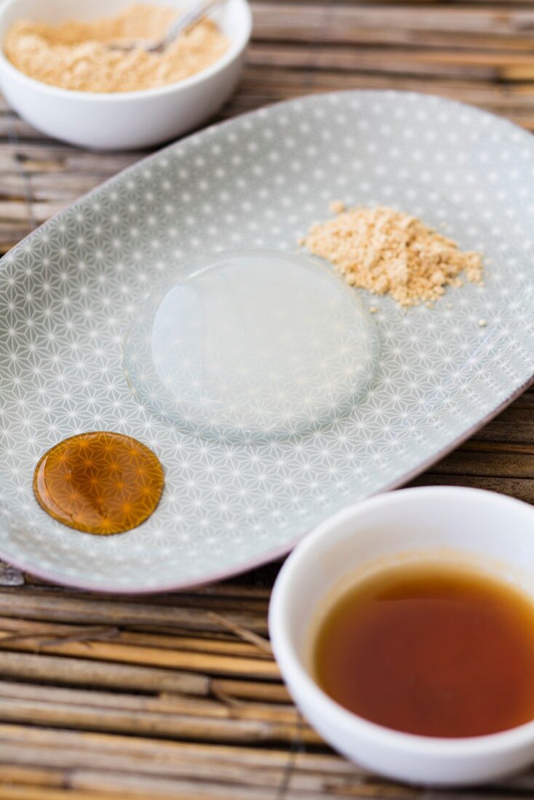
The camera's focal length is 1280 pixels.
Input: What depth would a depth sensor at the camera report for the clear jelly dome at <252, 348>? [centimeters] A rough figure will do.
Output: around 38 centimeters
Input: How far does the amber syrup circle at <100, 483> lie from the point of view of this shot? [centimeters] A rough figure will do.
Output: around 35 centimeters
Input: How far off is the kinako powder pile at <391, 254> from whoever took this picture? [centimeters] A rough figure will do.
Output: around 40 centimeters
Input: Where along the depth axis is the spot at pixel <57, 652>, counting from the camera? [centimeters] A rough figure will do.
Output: around 33 centimeters
